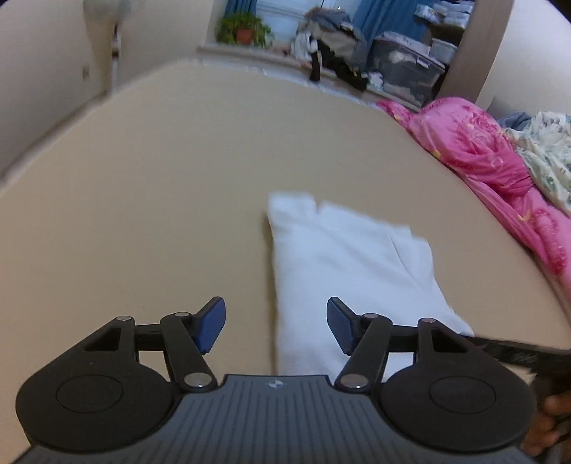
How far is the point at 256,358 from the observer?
0.747ft

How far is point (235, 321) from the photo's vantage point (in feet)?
0.818

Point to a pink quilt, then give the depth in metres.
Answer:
[478, 150], 0.825 metres

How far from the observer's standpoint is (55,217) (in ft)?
0.837

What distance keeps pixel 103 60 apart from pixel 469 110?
225.1 centimetres

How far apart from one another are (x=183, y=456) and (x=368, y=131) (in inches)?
38.27

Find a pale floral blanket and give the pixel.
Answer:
(546, 153)

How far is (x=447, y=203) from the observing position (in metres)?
0.631

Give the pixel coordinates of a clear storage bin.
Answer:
(407, 67)

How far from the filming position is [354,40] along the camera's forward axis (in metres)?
1.648

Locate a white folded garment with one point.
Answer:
[342,264]

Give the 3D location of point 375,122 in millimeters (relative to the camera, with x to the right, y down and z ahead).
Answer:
(388, -473, 994)

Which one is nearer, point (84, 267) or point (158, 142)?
point (84, 267)

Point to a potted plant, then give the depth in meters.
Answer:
(244, 30), 1.633 meters

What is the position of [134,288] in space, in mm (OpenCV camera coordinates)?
(-147, 50, 236)

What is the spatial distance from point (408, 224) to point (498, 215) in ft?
1.971

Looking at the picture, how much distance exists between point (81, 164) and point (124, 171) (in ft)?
0.301

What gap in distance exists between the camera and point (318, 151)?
58.3 cm

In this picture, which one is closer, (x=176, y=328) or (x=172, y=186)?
(x=176, y=328)

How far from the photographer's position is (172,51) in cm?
142.0

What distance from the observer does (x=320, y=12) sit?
59.01 inches

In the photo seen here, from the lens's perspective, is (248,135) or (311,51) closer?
(248,135)
